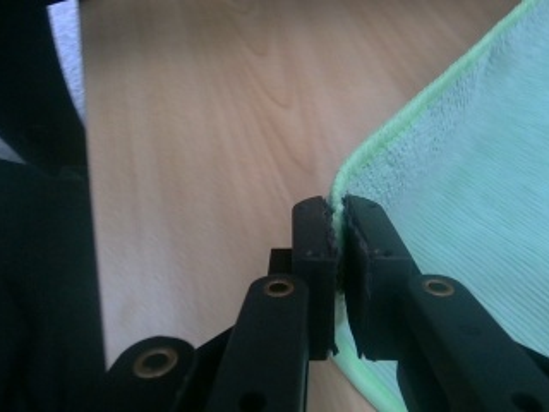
The camera sees the spot at pixel (323, 28) at a depth of 20.8 cm.
Straight-line distance, the spot at pixel (57, 242) to the spot at pixel (90, 158): 4.5 cm.
Looking at the spot at pixel (194, 90) and the spot at pixel (364, 302), what sits nearer the lens is the spot at pixel (364, 302).
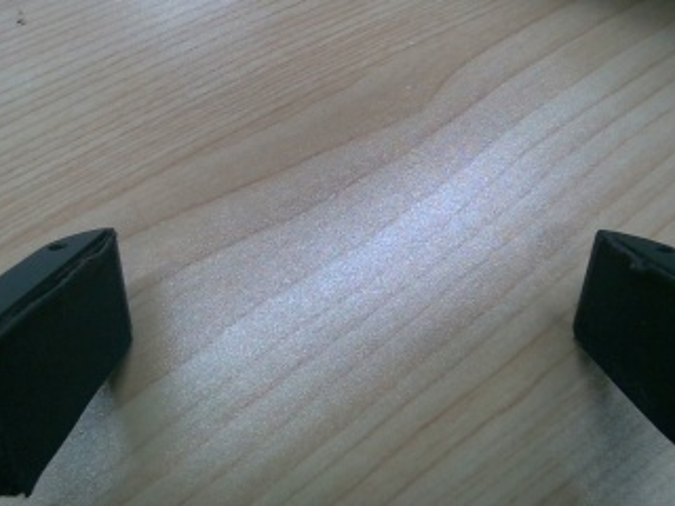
The camera sees the spot at pixel (133, 237) at a depth of 10.4 cm.
Straight-line distance, the spot at pixel (30, 481) to the spot at pixel (355, 102): 10.4 cm.
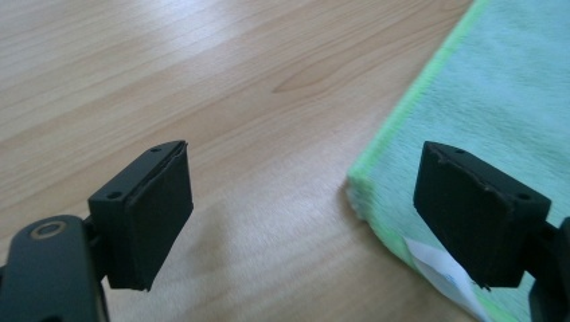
The camera sees the spot at pixel (192, 256) at a depth of 11.5 cm.
Straight-line distance, the spot at pixel (192, 256) to the spot at pixel (402, 167): 9.5 cm.
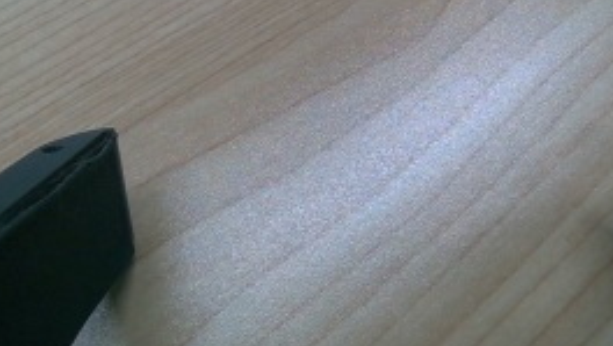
The camera sees the spot at pixel (600, 321) at a depth of 8.9 cm.
Straight-line distance, the spot at pixel (502, 5) to the spot at pixel (377, 10): 3.0 cm.
